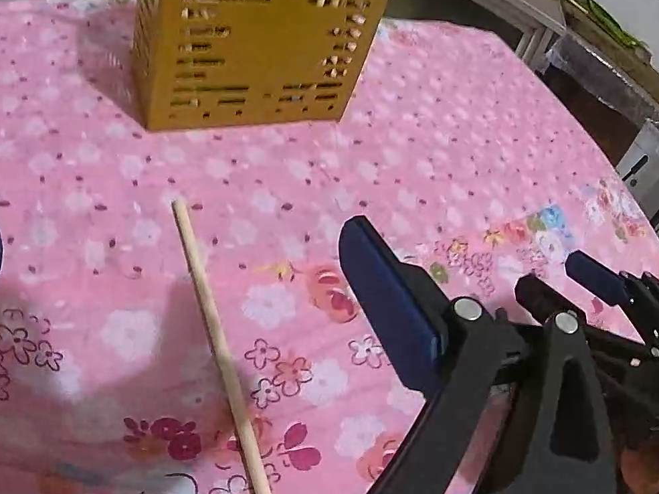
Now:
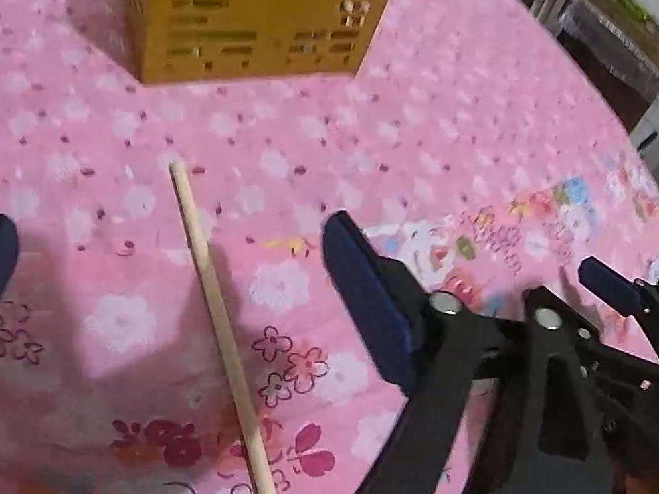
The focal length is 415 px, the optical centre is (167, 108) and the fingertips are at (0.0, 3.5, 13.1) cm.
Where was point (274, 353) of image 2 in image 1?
[264, 362]
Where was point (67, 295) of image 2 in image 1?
[82, 311]
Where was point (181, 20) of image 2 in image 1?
[183, 75]
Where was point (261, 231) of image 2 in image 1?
[252, 259]
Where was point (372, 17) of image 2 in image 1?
[353, 69]
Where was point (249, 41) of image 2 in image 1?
[243, 93]
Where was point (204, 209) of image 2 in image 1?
[202, 240]
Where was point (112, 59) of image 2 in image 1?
[120, 108]
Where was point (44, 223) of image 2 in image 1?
[62, 250]
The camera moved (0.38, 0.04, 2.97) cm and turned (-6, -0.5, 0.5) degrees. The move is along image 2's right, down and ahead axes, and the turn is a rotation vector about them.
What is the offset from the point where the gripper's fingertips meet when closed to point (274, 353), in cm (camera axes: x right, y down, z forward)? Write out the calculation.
Match in image 1: (264, 362)
Lens distortion: too large to triangulate
Estimated depth ≈ 13.7 cm
Right of the camera ≈ 4.2 cm
Down from the camera ≈ 9.6 cm
Offset = (right, down, depth) − fingertips = (4.2, 9.6, 13.7) − (0.0, 3.5, 13.1) = (4.2, 6.1, 0.6) cm
Is that point where the fingertips would close? no
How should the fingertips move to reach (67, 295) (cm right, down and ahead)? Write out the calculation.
Match in image 1: (82, 311)
Lens distortion: too large to triangulate
Estimated depth ≈ 14.8 cm
Right of the camera ≈ -4.0 cm
Down from the camera ≈ 7.4 cm
Offset = (right, down, depth) − fingertips = (-4.0, 7.4, 14.8) − (0.0, 3.5, 13.1) = (-4.0, 3.9, 1.7) cm
Is that point where the fingertips would close? no
